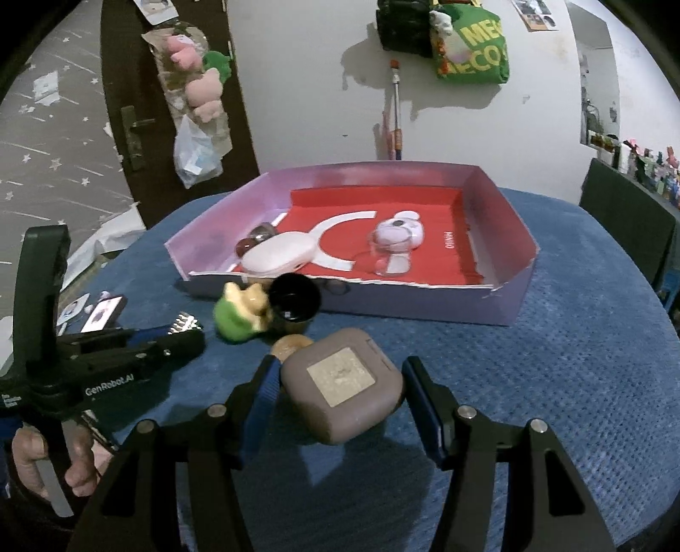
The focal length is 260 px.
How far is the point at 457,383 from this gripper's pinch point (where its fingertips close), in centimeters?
7.6

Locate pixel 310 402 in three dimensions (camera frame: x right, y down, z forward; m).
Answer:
(-0.012, 0.043, 0.098)

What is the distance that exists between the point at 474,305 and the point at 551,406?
90mm

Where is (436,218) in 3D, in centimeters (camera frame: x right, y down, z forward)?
(11.9, -9.5, 30.1)

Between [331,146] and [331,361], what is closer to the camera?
[331,361]

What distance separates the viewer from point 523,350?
150 mm

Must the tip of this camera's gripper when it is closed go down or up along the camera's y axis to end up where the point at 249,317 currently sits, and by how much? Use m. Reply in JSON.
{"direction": "up", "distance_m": 0.020}

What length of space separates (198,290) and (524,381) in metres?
0.291

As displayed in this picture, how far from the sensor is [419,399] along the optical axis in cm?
8.8

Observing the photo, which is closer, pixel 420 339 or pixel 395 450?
pixel 395 450

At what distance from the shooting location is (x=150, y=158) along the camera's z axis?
65.5cm

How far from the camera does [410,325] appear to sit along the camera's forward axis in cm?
18.8

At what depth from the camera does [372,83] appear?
0.883 meters

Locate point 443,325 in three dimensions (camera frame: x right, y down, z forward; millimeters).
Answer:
(76, 23, 182)

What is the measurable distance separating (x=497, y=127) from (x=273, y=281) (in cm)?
125.9

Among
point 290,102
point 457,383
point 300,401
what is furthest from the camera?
point 290,102

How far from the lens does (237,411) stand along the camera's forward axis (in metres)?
0.075

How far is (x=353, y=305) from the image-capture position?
0.631 ft

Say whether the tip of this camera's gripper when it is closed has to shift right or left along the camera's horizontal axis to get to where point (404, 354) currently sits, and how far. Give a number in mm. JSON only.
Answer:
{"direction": "right", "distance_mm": 42}

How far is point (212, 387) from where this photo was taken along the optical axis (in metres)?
0.167

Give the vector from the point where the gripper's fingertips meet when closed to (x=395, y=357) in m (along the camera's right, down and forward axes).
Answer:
(0.036, 0.005, 0.040)

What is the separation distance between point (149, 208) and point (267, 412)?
0.965 meters

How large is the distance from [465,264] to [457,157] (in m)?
1.085

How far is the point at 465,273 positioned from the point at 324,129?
1210 millimetres

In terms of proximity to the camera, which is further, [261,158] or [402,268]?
[261,158]

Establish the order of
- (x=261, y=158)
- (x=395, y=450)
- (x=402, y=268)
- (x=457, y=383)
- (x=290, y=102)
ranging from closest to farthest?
(x=395, y=450) < (x=457, y=383) < (x=402, y=268) < (x=290, y=102) < (x=261, y=158)

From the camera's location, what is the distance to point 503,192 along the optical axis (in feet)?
1.236
